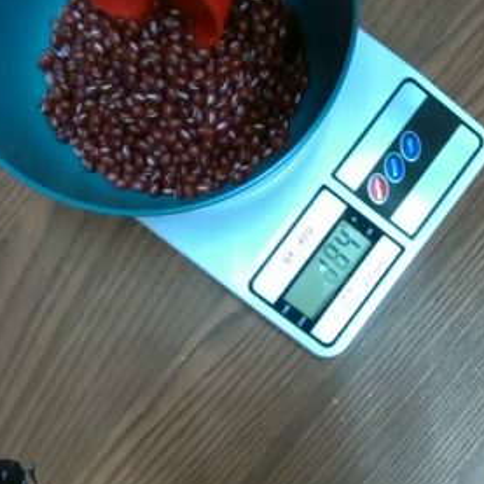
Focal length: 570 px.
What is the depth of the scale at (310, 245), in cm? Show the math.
Physical size ~ 15.2 cm
Edge pixels: (235, 295), (410, 67)
Size in pixels = sqrt((410 - 235)**2 + (295 - 67)**2) = 287 px
Depth = focal length * physical size / size in pixels = 570 * 15.2 / 287 = 30.2 cm
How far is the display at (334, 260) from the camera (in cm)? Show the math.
Physical size ~ 5.3 cm
Edge pixels: (298, 310), (357, 230)
Size in pixels = sqrt((357 - 298)**2 + (310 - 230)**2) = 99 px
Depth = focal length * physical size / size in pixels = 570 * 5.3 / 99 = 30.5 cm
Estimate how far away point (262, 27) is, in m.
0.269
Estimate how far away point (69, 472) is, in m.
0.312
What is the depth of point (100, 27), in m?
0.267
